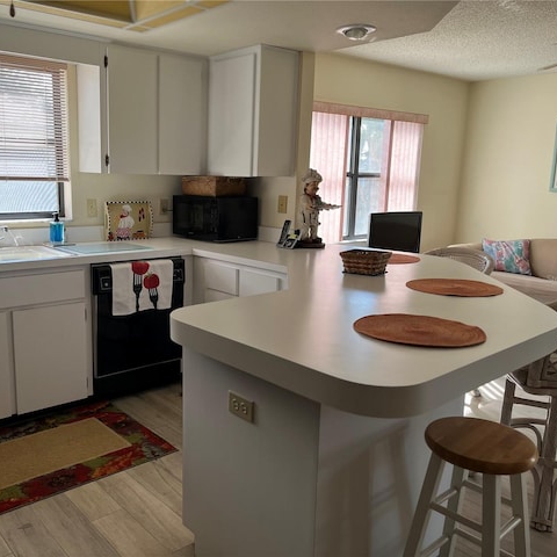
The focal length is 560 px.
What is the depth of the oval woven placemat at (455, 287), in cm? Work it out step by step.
Edges: (406, 285), (503, 290)
True span ≈ 38.8 cm
Span in the image = sqrt((503 - 406)^2 + (290 - 285)^2) = 97 px
Depth = focal length * true span / span in the image = 560 * 38.8 / 97 = 224.0 cm
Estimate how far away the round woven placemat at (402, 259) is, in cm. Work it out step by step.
Edges: (388, 259), (420, 259)
True span ≈ 16.2 cm
Span in the image = 420 - 388 = 32 px
Depth = focal length * true span / span in the image = 560 * 16.2 / 32 = 283.5 cm
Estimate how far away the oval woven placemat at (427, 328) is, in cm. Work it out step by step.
Edges: (352, 325), (486, 338)
True span ≈ 38.5 cm
Span in the image = sqrt((486 - 352)^2 + (338 - 325)^2) = 135 px
Depth = focal length * true span / span in the image = 560 * 38.5 / 135 = 159.7 cm
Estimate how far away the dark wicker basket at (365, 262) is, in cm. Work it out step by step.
Edges: (339, 253), (391, 256)
True span ≈ 23.0 cm
Span in the image = sqrt((391 - 339)^2 + (256 - 253)^2) = 52 px
Depth = focal length * true span / span in the image = 560 * 23.0 / 52 = 247.7 cm
